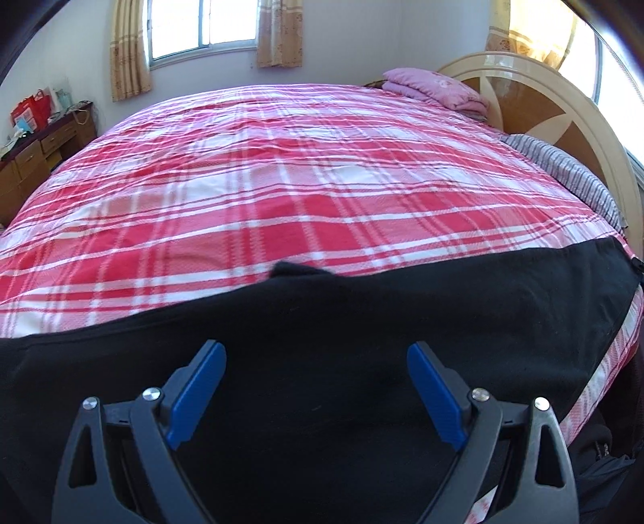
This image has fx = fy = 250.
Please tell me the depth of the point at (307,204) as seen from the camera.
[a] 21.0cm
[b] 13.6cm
[a] 21.0cm
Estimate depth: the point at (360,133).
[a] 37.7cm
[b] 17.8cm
[a] 37.7cm
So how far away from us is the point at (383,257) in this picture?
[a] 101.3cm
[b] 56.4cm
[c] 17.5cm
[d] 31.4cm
[c] 17.5cm
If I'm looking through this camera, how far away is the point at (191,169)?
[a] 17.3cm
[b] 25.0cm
[b] 25.0cm
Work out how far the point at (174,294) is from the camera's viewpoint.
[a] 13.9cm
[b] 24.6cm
[a] 13.9cm
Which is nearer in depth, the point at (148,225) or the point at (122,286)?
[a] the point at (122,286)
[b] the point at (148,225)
[a] the point at (122,286)
